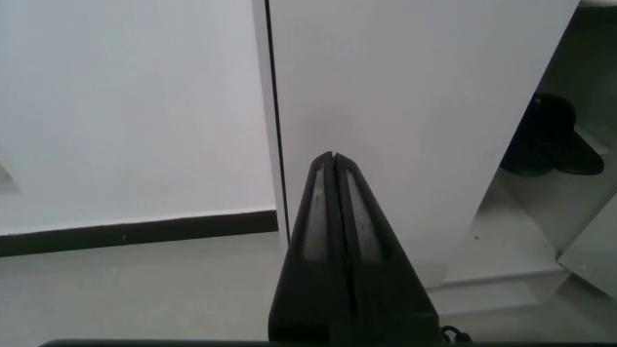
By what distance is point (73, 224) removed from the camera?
0.74 m

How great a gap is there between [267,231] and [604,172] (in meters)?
0.65

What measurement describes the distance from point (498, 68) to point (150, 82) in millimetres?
520

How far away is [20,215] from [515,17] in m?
0.95

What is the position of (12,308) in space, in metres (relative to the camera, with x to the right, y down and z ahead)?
(-0.636, 0.291, 0.683)

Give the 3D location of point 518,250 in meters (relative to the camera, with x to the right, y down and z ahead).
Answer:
(0.396, 0.146, 0.601)

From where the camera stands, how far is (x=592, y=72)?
19.97 inches

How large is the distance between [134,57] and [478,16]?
50.4 cm

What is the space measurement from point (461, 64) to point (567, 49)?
1.378 ft

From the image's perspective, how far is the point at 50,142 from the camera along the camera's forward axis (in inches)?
23.82

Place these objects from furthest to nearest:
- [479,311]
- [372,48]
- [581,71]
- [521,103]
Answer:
[479,311]
[581,71]
[521,103]
[372,48]

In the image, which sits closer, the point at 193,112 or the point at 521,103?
the point at 521,103

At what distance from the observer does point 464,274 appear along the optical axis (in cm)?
56.7

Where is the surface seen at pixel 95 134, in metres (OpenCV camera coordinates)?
(-0.403, -0.075, 0.604)

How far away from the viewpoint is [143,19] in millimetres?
492

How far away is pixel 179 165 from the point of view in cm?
66.5

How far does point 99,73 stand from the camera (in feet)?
1.76

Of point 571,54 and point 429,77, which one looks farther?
point 571,54

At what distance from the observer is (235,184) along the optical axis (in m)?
0.71

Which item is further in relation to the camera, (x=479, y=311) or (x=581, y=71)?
(x=479, y=311)

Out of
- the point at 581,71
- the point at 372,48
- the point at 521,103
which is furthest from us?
the point at 581,71

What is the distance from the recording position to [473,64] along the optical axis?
278mm

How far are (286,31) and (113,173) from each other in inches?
23.00
